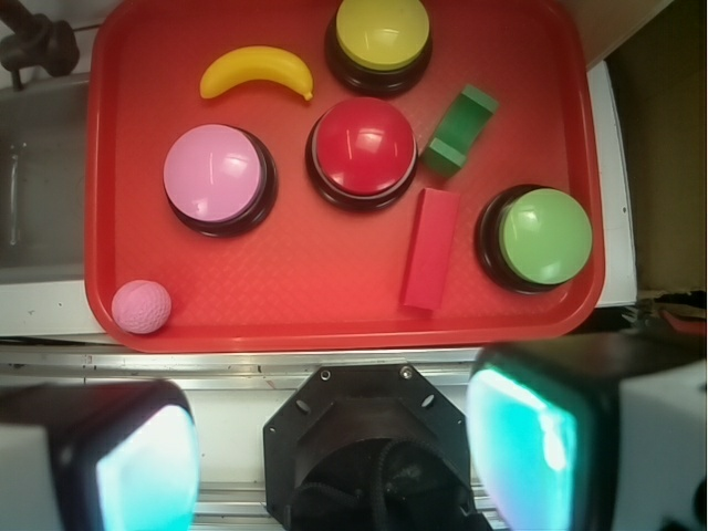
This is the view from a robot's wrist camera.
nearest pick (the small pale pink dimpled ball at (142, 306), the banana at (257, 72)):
The small pale pink dimpled ball.
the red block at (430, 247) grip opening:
1.3 inches.
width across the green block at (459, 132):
1.3 inches.
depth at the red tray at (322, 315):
11.7 inches.
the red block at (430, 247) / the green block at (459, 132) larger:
The red block.
